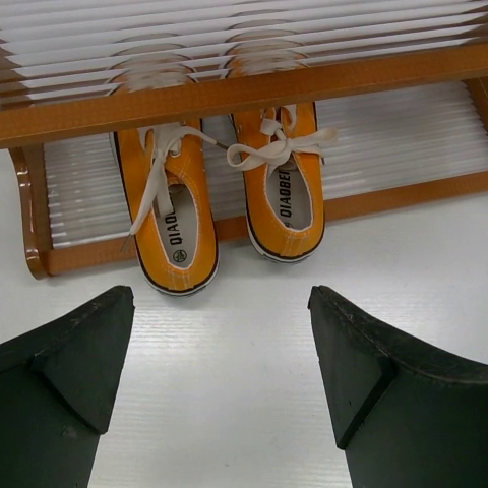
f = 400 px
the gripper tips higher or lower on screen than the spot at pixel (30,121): lower
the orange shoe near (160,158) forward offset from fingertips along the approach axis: 0.162 metres
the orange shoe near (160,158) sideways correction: left by 0.051 metres
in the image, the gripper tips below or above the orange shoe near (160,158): below
